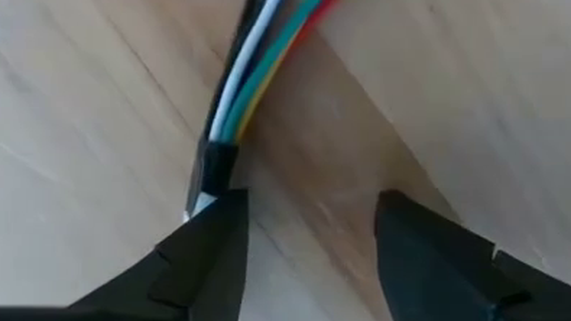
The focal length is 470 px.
Prompt: From the camera, how far is pixel x=192, y=260? I need it in centimetres.
Response: 7.0

Prompt: How far is pixel x=18, y=239 to pixel x=130, y=164? I need it in centimetres.
Response: 3.6

Prompt: Can you tell how far pixel x=461, y=262 is from the camera? I need it in centimetres.
Response: 7.1

Prompt: need distance pixel x=344, y=240 to pixel x=281, y=272
I need it in centimetres.
Response: 1.6

Prompt: distance camera pixel x=130, y=164
I need it in centimetres.
Response: 10.8

